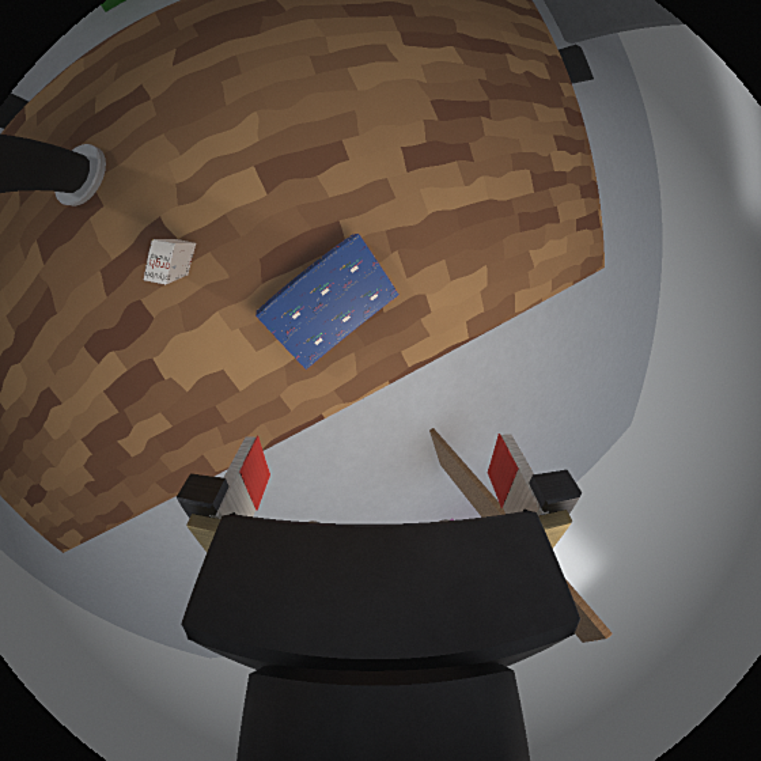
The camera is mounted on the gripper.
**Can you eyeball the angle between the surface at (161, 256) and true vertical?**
90°

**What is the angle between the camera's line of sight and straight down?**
34°

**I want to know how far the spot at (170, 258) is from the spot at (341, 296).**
8.9 inches

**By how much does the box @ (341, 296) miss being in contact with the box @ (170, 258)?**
4.5 inches

